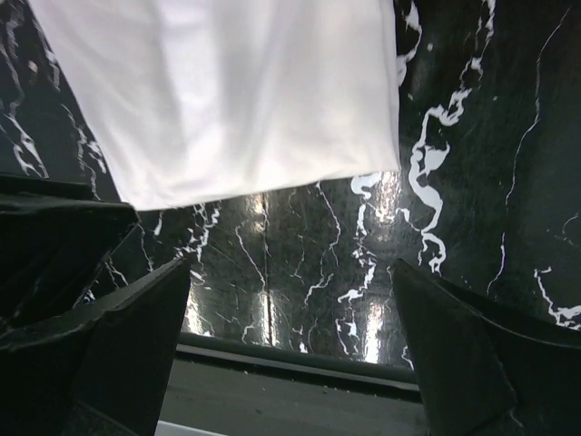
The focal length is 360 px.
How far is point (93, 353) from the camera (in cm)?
7.9
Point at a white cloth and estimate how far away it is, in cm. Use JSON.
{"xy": [211, 99], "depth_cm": 23.3}
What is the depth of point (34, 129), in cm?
29.7
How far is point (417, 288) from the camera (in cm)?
12.2
